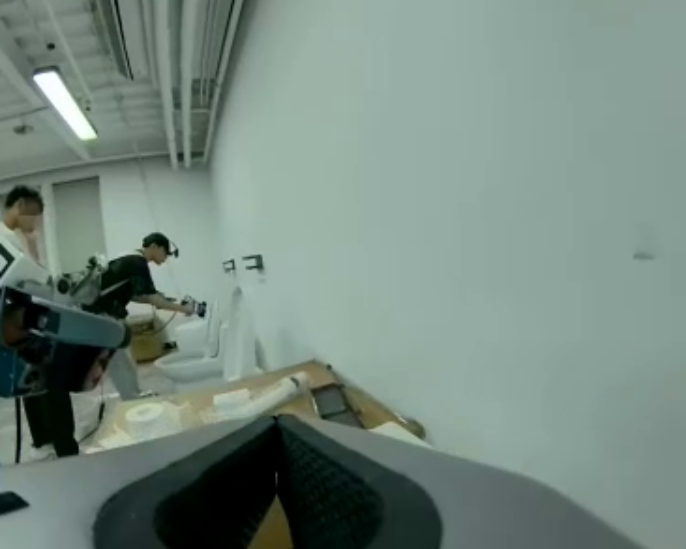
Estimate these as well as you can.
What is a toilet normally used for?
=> A toilet is used for disposing of human waste.
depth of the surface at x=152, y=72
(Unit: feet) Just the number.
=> 5.1
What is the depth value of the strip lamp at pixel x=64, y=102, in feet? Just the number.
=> 4.5
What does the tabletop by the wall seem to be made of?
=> It seems to be made of wood.
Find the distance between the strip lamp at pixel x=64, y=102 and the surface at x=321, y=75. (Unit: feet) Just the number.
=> 7.7
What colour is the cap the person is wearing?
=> The cap is black.
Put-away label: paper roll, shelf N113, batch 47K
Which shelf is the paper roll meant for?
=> The paper roll is meant for shelf N113.
